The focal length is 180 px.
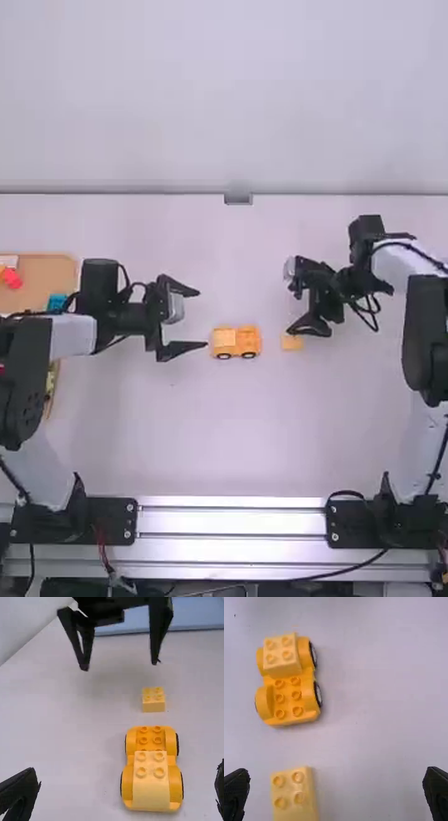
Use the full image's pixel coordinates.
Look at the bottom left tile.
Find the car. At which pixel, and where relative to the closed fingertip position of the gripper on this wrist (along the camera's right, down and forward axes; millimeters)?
[152,786], offset (27, 33, 63)

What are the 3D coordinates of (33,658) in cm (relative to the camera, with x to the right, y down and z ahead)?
(-19.5, -12.6, 47.0)

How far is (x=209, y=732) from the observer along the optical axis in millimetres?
228

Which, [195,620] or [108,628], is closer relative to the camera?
[195,620]

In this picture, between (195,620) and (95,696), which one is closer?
(95,696)

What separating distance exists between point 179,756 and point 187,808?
0.193 ft

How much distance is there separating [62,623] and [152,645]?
0.119m

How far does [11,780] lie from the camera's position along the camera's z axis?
0.079m

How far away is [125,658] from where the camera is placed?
1.300ft

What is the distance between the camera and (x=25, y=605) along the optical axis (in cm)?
57.3

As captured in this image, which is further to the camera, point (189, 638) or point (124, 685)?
point (189, 638)

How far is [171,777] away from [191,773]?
0.046 metres

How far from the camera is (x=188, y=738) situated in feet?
0.747

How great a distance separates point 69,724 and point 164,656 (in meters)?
0.239

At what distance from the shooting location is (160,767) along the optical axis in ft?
0.538

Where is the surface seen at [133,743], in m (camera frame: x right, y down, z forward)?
(0.024, 0.038, 0.203)

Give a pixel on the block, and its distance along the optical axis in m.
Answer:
(153, 705), 0.261 m

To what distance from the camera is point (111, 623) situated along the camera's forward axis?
26.7cm

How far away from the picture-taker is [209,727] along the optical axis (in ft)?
0.764
